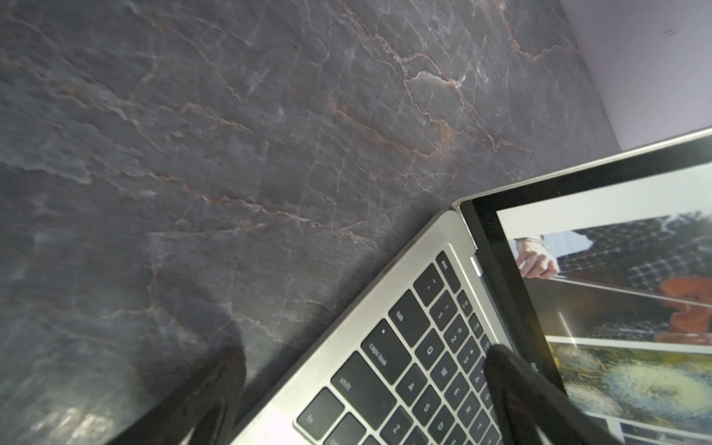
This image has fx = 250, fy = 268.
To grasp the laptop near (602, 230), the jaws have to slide right.
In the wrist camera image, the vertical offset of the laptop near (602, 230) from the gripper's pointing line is 3.2 cm up.
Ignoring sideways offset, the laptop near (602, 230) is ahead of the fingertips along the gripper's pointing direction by 3.7 cm.
